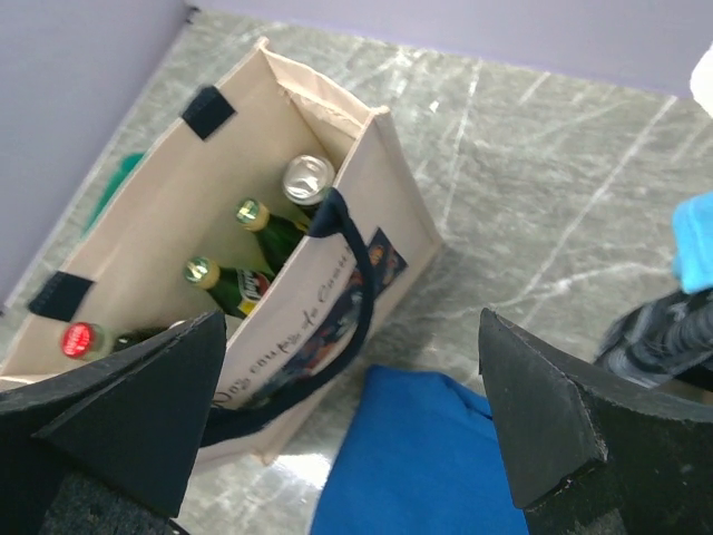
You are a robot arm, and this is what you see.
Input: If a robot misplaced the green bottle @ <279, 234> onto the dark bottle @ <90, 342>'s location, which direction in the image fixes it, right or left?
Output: right
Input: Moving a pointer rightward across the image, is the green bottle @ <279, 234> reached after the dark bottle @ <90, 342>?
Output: yes
